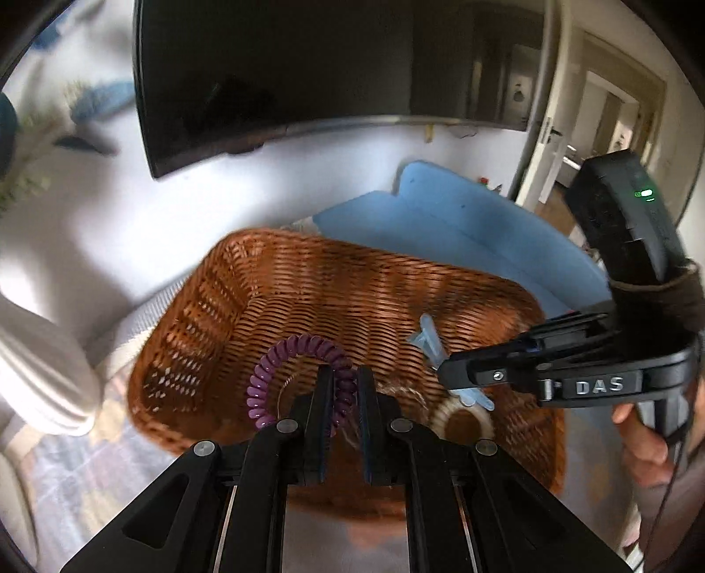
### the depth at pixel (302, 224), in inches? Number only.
12.7

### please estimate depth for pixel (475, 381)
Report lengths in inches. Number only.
5.1

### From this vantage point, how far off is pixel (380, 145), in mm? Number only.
379

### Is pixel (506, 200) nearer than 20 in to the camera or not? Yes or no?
Yes

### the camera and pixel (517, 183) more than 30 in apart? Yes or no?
Yes

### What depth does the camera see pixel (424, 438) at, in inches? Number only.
2.8

